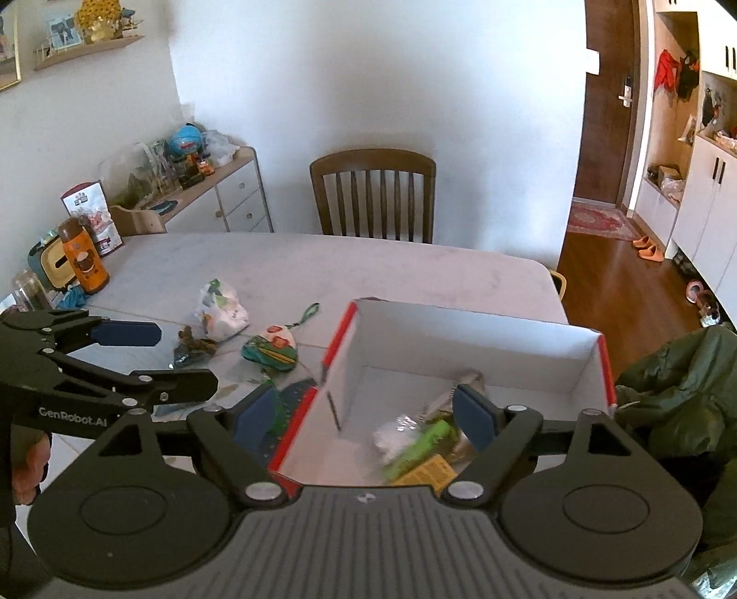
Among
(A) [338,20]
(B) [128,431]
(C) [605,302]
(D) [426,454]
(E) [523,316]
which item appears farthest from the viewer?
(C) [605,302]

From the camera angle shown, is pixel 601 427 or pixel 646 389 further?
pixel 646 389

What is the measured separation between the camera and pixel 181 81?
3.686 feet

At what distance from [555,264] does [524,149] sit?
53.6cm

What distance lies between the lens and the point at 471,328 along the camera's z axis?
0.359 m

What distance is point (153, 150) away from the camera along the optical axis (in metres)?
1.062

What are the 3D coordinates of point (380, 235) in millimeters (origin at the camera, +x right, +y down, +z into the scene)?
(58, -284, 1342)

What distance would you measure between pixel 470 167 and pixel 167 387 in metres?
1.273

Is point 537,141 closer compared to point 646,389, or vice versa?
point 646,389

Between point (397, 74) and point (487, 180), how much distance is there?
1.704 ft

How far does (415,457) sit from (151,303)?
0.589 m

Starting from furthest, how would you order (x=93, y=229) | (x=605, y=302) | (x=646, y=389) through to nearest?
(x=605, y=302) → (x=93, y=229) → (x=646, y=389)

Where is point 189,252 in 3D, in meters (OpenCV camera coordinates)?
(-0.424, -0.132, 0.745)

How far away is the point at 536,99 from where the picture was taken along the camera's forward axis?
933 mm

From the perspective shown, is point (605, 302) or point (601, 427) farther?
point (605, 302)

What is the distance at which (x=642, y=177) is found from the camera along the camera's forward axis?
2.003 metres

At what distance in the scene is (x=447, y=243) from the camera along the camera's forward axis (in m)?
1.406

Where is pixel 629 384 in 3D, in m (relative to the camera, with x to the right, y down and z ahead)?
(0.621, 0.180, 0.619)

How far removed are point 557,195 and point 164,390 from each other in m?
1.392

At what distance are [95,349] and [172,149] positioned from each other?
3.366ft

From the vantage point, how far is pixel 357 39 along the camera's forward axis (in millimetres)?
942

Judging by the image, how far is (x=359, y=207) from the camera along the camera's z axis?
1.288m

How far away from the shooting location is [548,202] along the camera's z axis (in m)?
1.172
